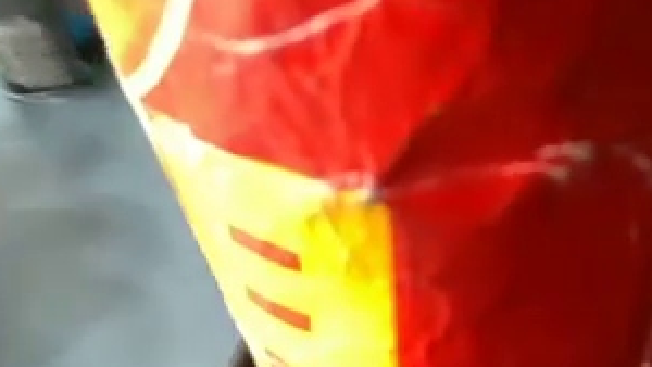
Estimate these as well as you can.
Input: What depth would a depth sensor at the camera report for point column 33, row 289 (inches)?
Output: About 12.1 inches.
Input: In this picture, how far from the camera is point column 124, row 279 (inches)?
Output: About 12.1 inches.
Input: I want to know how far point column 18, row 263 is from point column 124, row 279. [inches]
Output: About 1.9 inches.
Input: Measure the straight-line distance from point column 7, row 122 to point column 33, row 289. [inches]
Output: About 4.8 inches.
